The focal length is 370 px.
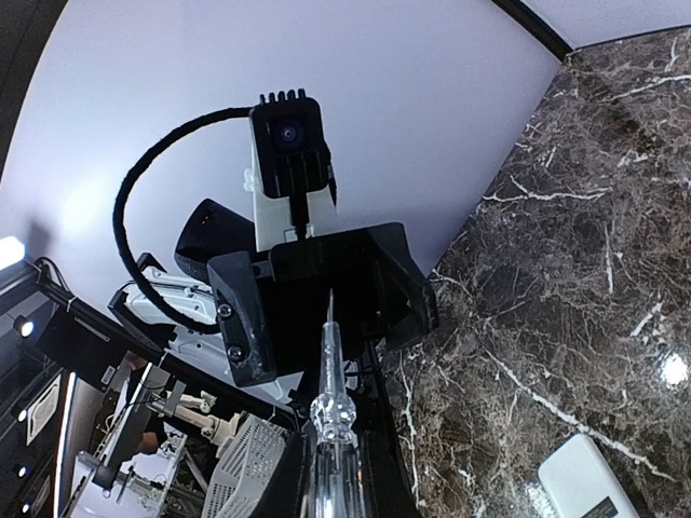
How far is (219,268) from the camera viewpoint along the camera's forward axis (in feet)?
0.555

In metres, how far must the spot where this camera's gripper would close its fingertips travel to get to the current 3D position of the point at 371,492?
0.032

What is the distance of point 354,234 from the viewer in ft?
0.635

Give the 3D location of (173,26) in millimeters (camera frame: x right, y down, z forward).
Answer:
(-298, -431, 545)

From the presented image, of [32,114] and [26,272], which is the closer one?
[32,114]

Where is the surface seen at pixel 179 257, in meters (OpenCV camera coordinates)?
(-0.117, -0.002, 0.262)

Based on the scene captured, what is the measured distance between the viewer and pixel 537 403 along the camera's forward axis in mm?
305

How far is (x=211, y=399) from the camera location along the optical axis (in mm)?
1216

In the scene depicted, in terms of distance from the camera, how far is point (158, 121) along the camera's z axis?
599mm

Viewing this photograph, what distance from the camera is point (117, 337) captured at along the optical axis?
28.27 inches

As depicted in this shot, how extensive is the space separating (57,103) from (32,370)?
4537 millimetres

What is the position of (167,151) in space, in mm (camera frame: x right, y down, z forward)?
(-305, -198, 610)

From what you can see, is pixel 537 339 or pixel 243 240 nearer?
pixel 243 240

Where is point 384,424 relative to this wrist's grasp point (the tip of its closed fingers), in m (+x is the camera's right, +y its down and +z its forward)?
(0.075, 0.197, 0.425)

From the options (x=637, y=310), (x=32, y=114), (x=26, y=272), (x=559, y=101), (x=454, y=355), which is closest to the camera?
(x=637, y=310)

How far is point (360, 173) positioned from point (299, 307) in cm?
49.5

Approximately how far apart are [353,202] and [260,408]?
1.673 feet

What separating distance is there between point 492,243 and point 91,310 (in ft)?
2.694

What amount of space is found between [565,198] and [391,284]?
363mm

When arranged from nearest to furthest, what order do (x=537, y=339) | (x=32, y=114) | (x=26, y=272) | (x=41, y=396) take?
(x=537, y=339) → (x=32, y=114) → (x=26, y=272) → (x=41, y=396)

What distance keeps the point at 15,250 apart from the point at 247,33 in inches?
24.81

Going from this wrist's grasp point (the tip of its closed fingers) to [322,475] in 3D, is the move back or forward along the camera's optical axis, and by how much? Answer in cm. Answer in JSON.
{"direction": "back", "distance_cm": 2.3}

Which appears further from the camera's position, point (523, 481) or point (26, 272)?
point (26, 272)

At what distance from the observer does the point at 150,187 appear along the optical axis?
2.061ft

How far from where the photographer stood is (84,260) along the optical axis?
674mm

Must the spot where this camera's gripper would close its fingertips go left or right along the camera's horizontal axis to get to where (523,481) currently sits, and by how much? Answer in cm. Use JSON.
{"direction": "right", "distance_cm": 17.1}

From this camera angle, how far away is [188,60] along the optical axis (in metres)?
0.569
